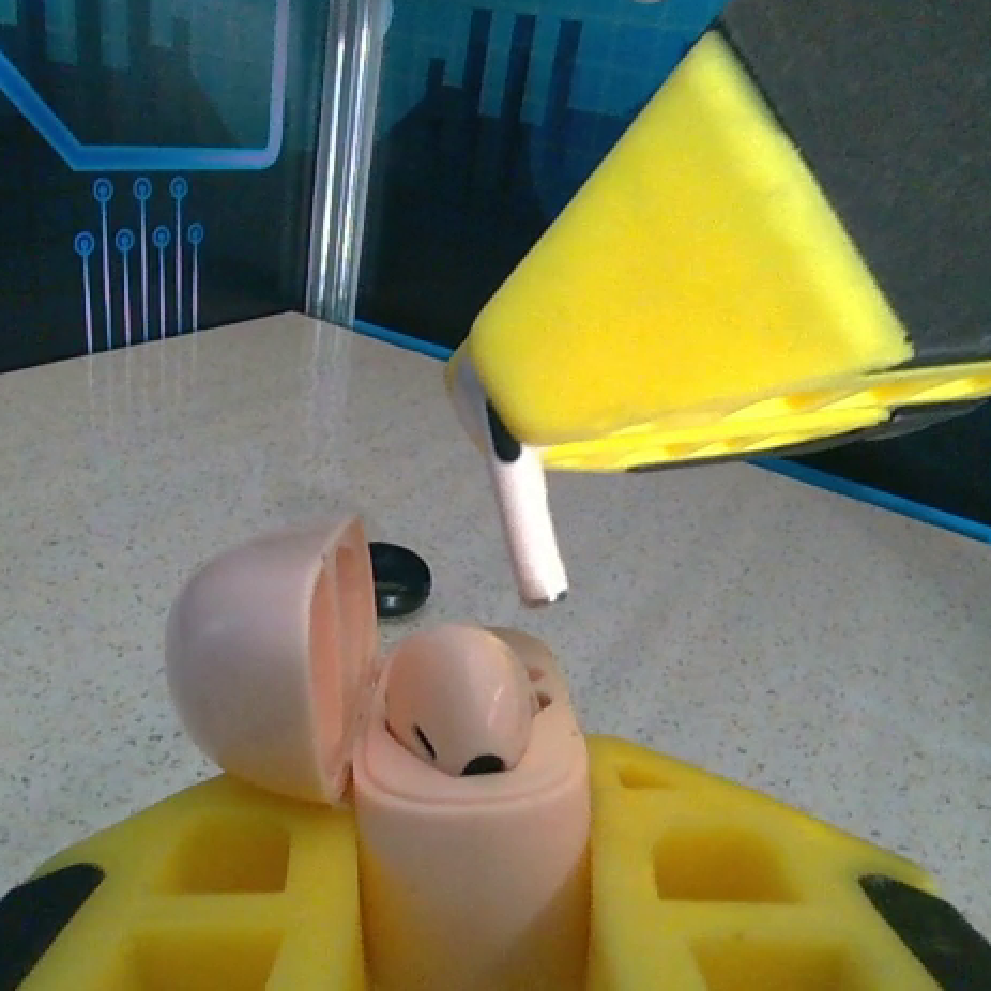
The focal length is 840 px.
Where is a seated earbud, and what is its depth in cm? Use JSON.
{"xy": [459, 692], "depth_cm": 6.8}
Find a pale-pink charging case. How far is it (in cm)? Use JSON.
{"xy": [474, 863], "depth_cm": 6.2}
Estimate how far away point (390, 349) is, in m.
0.782
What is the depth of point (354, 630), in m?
0.083
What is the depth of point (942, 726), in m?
0.390
